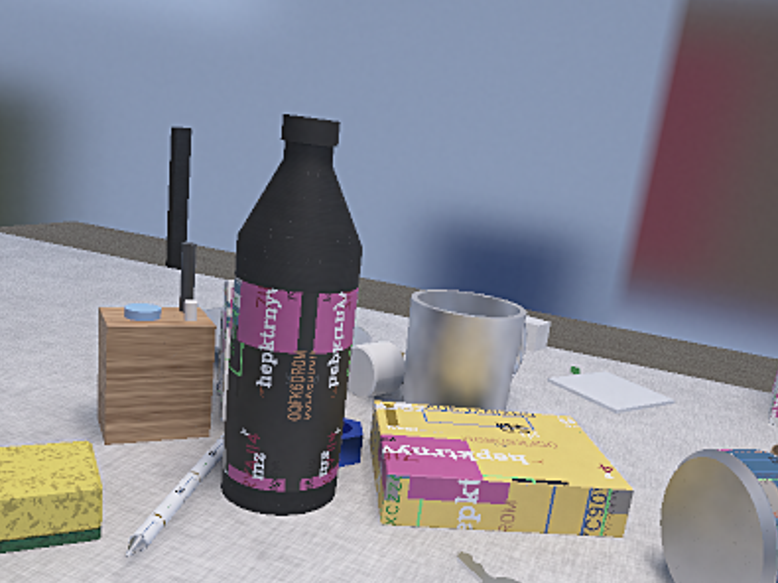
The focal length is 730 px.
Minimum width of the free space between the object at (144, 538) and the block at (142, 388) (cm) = 1.2
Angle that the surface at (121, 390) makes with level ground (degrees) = 90
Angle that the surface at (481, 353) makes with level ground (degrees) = 88
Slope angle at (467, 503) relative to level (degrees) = 90
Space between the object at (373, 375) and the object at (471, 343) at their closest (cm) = 1.0
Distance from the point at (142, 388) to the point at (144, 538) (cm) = 13.4
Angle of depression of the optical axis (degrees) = 12
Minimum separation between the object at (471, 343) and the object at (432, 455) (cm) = 1.6
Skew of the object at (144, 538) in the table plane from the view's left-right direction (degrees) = 83
